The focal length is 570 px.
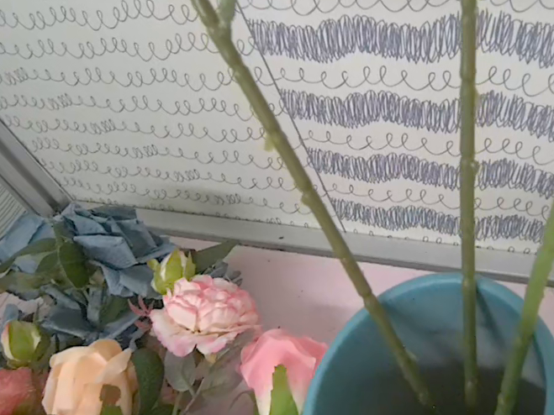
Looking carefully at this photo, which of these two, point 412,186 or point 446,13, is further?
point 412,186

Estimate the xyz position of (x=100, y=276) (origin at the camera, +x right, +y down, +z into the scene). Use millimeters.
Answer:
(-115, 43, 456)

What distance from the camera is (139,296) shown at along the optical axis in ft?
1.494

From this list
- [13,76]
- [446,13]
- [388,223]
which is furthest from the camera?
[13,76]

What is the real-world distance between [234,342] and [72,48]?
0.279 metres

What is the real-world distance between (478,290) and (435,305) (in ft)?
0.051

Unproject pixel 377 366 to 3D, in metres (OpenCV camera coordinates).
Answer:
(0.032, 0.045, 0.176)

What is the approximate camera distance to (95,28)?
19.49 inches

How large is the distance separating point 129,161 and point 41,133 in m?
0.108

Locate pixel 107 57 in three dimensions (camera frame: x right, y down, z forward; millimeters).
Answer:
(-132, -118, 515)

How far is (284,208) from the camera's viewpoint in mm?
549

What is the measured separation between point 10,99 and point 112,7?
0.229 m

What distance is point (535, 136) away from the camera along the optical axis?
33.8 centimetres

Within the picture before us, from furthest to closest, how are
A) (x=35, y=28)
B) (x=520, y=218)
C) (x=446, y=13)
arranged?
1. (x=35, y=28)
2. (x=520, y=218)
3. (x=446, y=13)

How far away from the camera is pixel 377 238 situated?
501 millimetres

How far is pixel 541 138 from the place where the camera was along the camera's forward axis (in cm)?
33.6

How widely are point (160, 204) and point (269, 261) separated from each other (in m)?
0.185

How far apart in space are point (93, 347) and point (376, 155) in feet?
0.703

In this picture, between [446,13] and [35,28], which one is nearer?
[446,13]

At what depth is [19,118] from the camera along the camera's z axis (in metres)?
0.671

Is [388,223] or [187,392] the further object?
[388,223]

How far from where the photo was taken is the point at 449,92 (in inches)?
13.82

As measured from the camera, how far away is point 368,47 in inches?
14.21
